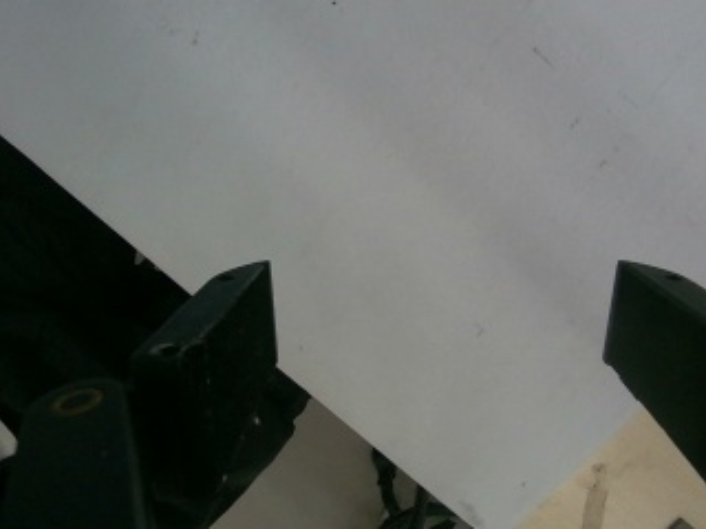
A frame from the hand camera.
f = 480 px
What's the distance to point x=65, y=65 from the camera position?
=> about 0.30 metres
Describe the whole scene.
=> A plain pale grey surface with a few small dark marks fills most of the view, with the dark fingers of an open gripper reaching in from the left and right. Dark material lies beyond the surface's edge at the left, and some black cables show near the bottom. A tan area with a brownish mark is in the lower right corner.
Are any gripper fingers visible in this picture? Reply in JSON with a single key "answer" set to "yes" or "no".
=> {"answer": "yes"}
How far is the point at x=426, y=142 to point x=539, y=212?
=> about 0.07 metres
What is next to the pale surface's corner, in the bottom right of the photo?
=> A tan area with a brownish mark
